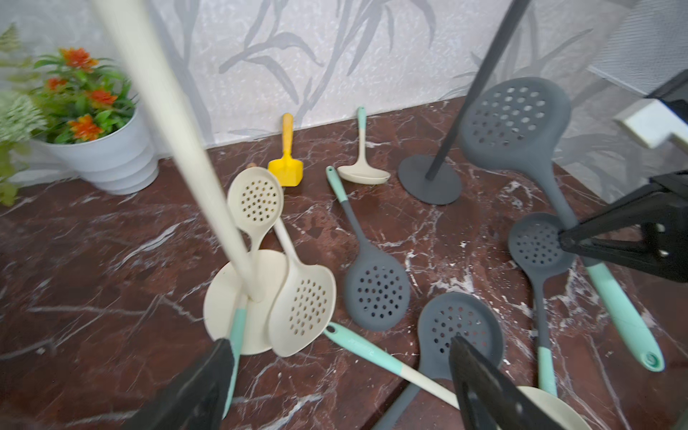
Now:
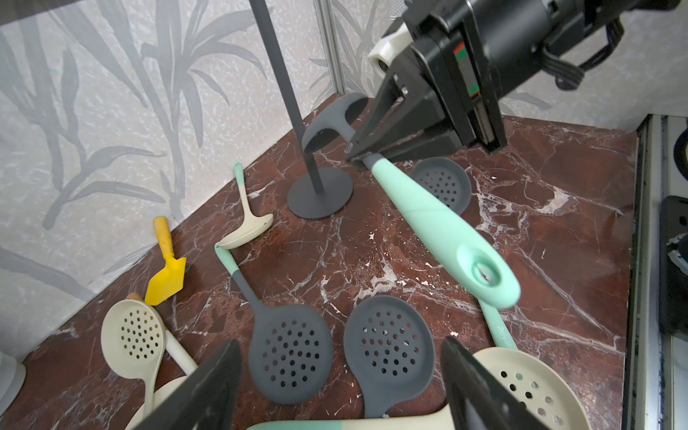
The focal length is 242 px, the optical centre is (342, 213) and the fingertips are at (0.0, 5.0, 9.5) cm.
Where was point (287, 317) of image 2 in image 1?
[388, 264]
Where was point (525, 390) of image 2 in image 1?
out of view
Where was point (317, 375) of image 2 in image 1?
[390, 320]
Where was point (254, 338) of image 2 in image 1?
[358, 263]
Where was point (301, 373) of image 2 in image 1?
[381, 310]
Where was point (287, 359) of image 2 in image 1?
[375, 294]
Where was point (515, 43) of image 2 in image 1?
out of view
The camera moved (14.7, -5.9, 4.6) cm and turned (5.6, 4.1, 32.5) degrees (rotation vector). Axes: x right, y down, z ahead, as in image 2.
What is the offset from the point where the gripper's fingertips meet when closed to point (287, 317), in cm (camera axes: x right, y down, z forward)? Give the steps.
Match in image 1: (388, 264)
Lens distortion: small
Without the rotation = (388, 264) rotated by (-5.6, -4.1, -32.5) degrees = (399, 259)
Shift in x = 399 - 287 = 112 px
Pixels from centre = 399 - 342 = 57 px
Depth = (focal length * move right - pixels from centre * move ahead) / shift = (242 * 14.7 - 57 * 4.6) / 112 = (3557.4 - 262.2) / 112 = 3295.2 / 112 = 29.4 cm
Right of the camera ≈ -6.7 cm
Down from the camera ≈ 11.9 cm
Offset = (right, down, depth) - fingertips = (-6.7, 11.9, 29.4) - (0.0, 5.0, 9.5) = (-6.7, 6.9, 19.9) cm
If I closed now, would that point be between the fingertips? no
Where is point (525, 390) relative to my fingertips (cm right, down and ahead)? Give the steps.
Match in image 1: out of view, so can't triangulate
Depth by eye ≈ 22.8 cm
Right of the camera ≈ 17.4 cm
Down from the camera ≈ 15.6 cm
Offset = (right, down, depth) - fingertips = (17.4, 15.6, 22.8) - (0.0, 5.0, 9.5) = (17.4, 10.6, 13.3) cm
If I closed now, would that point be between the fingertips? no
